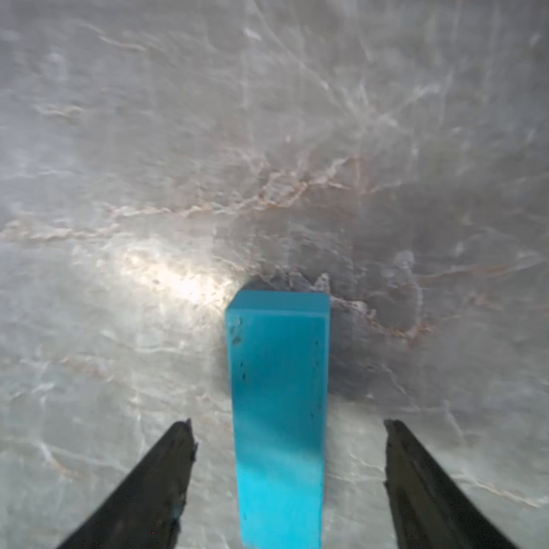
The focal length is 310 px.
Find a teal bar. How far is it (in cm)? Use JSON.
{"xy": [277, 323], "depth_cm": 8.4}
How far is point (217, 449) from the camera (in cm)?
11.9
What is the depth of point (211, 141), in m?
0.087
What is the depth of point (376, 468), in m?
0.113
